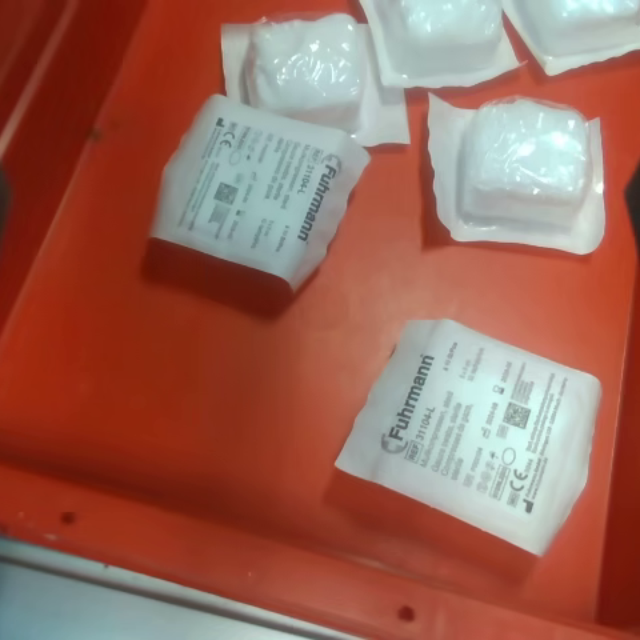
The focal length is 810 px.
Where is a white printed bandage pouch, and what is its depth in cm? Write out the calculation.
Location: (475, 427)
Edge pixels: (376, 383), (586, 475)
Size in the image = √((586 − 376)² + (475 − 383)²) = 229 px
Real size ≈ 8.3 cm
Depth = focal length × real size ÷ size in the image = 810 × 8.3 ÷ 229 = 29.4 cm
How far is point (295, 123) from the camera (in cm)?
35.0
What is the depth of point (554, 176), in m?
0.35
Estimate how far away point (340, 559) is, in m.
0.24
